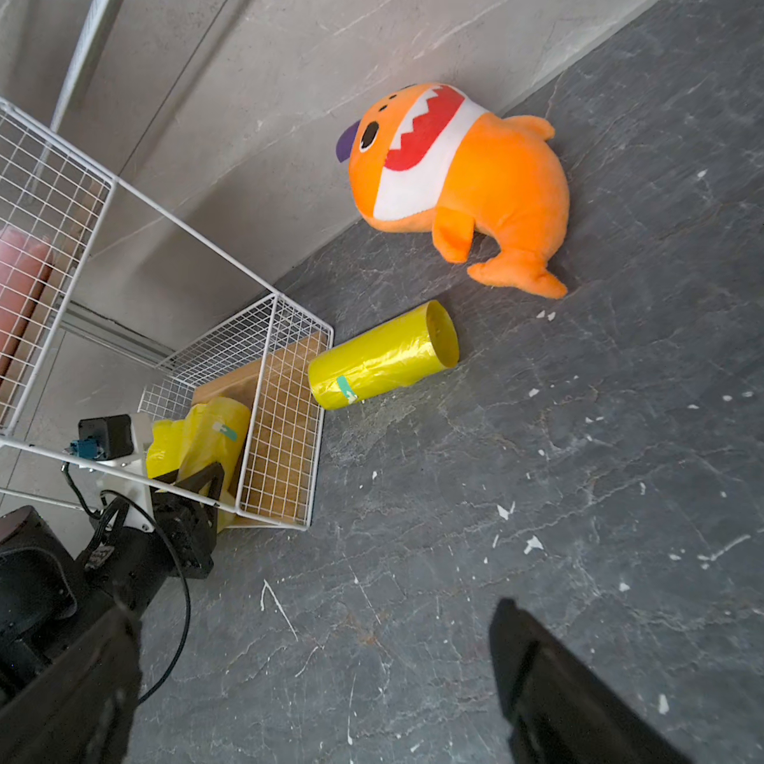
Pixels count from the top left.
Query: Is the yellow roll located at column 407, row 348 too wide to fit between gripper fingers opened all the way to 3cm?
1) Yes 2) No
Result: 1) Yes
Query: Relative to the photo, should the orange plush shark be pushed down or up so it arrives at the yellow roll?
1) up 2) down
Result: 2) down
